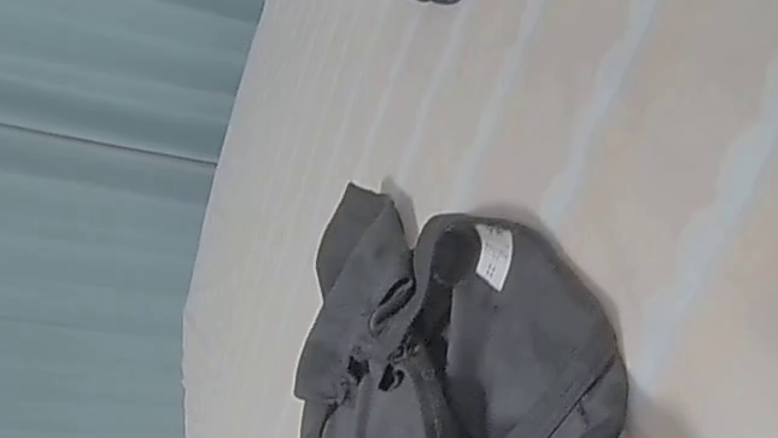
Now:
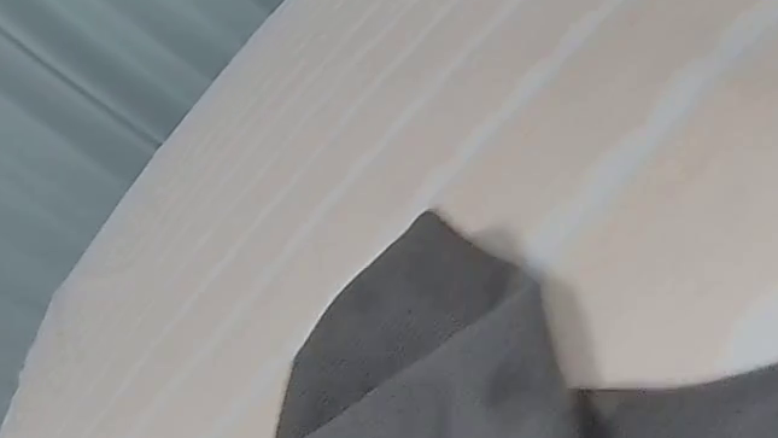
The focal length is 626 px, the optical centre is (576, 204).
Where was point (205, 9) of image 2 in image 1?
[206, 43]
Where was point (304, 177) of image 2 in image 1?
[308, 180]
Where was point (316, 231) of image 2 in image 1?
[320, 213]
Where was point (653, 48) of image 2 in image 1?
[415, 82]
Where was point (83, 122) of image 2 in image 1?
[148, 172]
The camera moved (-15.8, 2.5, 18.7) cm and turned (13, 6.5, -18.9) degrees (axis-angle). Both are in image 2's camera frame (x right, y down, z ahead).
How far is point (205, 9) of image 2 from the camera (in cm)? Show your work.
In image 1: (206, 43)
Lens distortion: too large to triangulate
Depth: about 125.7 cm
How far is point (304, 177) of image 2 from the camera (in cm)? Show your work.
In image 1: (308, 180)
Lens distortion: too large to triangulate
Depth: about 36.4 cm
